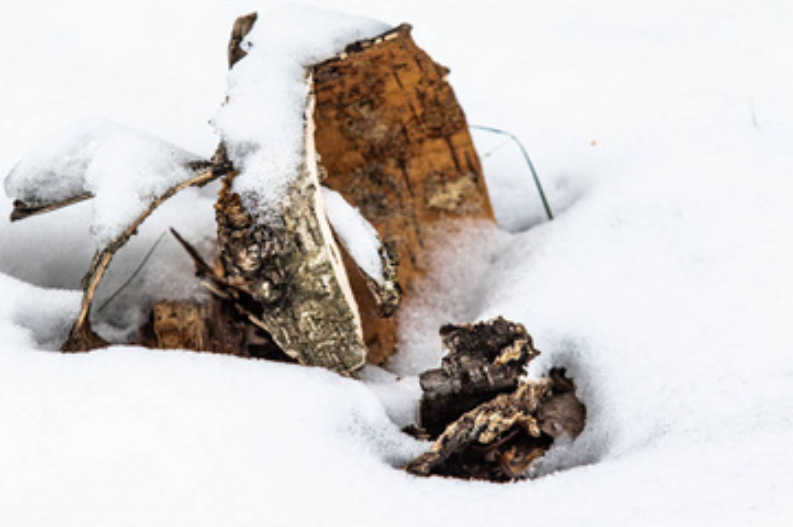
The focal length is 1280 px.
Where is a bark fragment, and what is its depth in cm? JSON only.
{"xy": [396, 157], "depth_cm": 77.3}
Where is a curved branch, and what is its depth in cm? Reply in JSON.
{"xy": [115, 244], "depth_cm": 64.7}
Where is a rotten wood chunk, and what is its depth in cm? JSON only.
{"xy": [378, 174], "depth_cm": 77.4}
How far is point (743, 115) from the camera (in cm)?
80.6
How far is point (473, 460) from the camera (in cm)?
63.7
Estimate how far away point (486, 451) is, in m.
0.639
